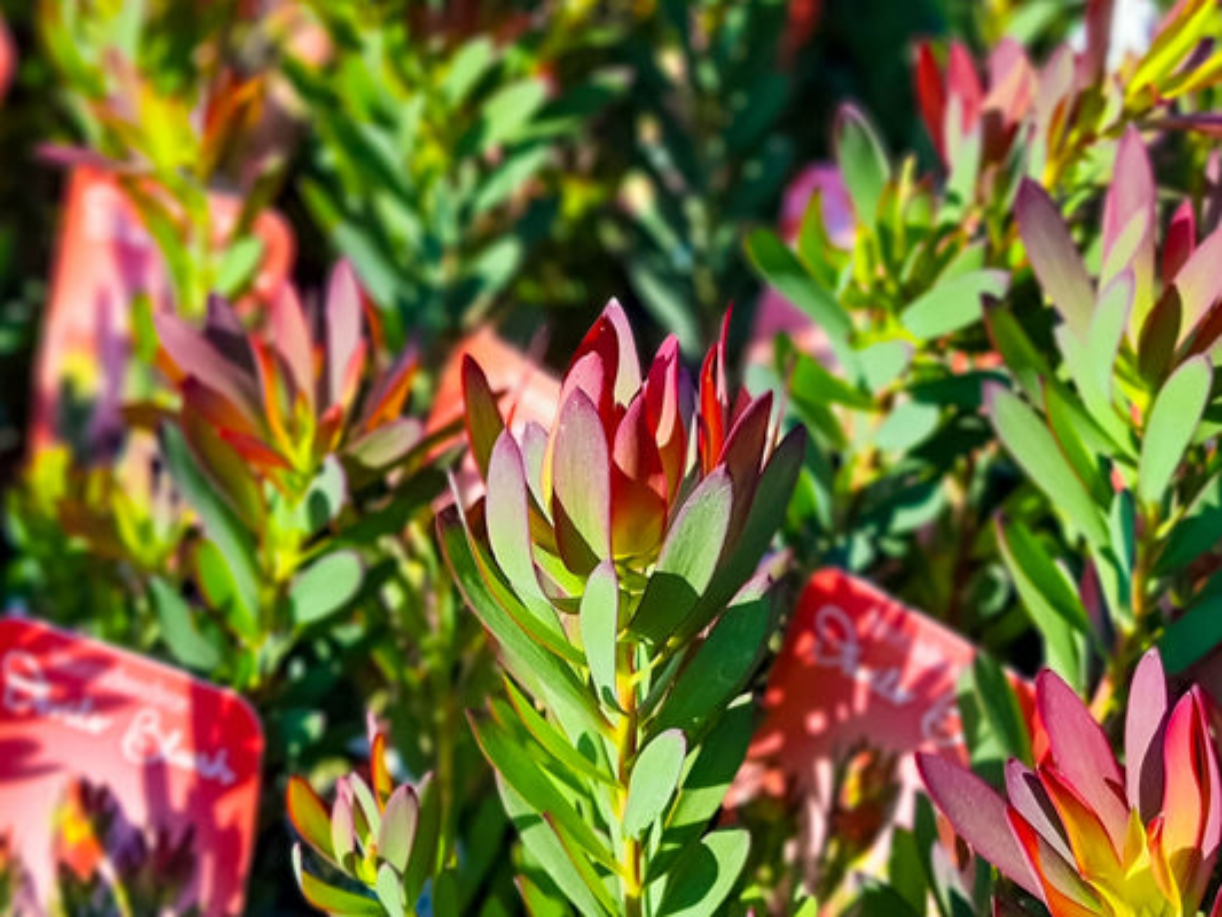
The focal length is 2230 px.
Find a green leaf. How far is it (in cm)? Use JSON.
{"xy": [517, 638], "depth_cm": 55.2}
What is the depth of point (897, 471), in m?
0.723
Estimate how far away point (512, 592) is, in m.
0.555
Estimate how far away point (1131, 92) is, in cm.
68.6
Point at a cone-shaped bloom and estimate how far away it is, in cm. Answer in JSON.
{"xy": [615, 459], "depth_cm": 52.9}
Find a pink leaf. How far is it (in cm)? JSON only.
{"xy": [581, 484], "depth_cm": 52.1}
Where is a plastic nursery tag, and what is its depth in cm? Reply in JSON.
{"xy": [856, 686], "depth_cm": 70.1}
